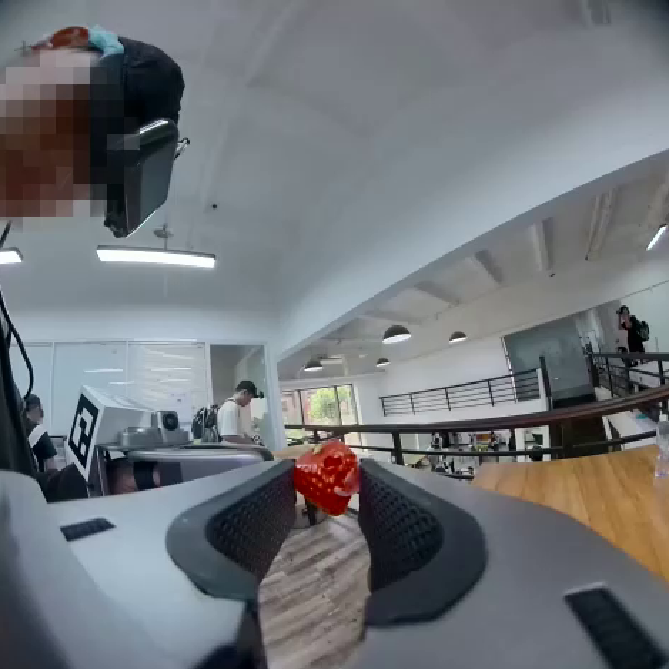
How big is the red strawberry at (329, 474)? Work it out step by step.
Physical size: about 3.1 cm
Edges: (301, 456), (356, 493)
Size in the image = sqrt((356 - 301)^2 + (493 - 456)^2) = 66 px
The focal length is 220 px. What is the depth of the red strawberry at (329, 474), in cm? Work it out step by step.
Distance = focal length * physical size / size in the image = 220 * 3.1 / 66 = 10.3 cm
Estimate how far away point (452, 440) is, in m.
5.101
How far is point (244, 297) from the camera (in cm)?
236.9
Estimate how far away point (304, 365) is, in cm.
459.1
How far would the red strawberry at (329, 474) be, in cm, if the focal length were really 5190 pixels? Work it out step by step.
Distance = focal length * physical size / size in the image = 5190 * 3.1 / 66 = 243.8 cm
